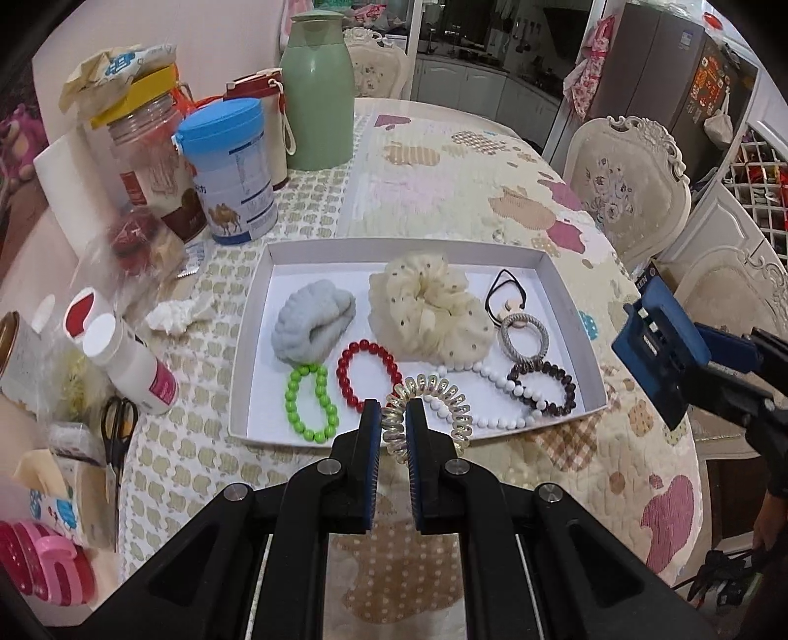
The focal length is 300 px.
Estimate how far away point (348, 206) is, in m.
0.40
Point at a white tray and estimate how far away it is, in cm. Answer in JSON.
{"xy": [288, 265], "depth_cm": 32.9}
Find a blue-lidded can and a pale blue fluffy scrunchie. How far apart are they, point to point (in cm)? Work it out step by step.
Blue-lidded can: pixel (220, 139), depth ≈ 22.5 cm
Pale blue fluffy scrunchie: pixel (313, 318), depth ≈ 24.3 cm
Gap across the image ≈ 21.6 cm
Depth gap = 24.3 − 22.5 = 1.8 cm
Distance = √(gap across the image² + depth gap²) = √(21.6² + 1.8²) = 21.7 cm
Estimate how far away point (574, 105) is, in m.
1.23
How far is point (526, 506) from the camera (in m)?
0.07
